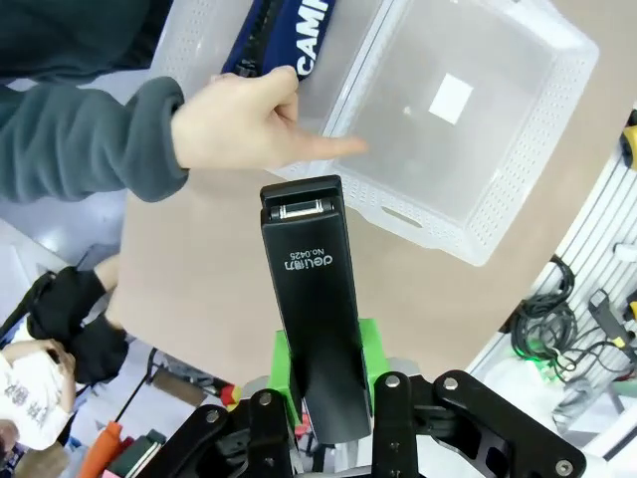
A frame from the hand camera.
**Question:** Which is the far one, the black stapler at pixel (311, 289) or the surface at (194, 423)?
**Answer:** the black stapler at pixel (311, 289)

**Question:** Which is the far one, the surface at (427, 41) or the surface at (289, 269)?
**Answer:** the surface at (427, 41)

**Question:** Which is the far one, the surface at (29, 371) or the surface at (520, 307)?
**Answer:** the surface at (29, 371)

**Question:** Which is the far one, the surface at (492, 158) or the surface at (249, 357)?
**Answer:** the surface at (249, 357)

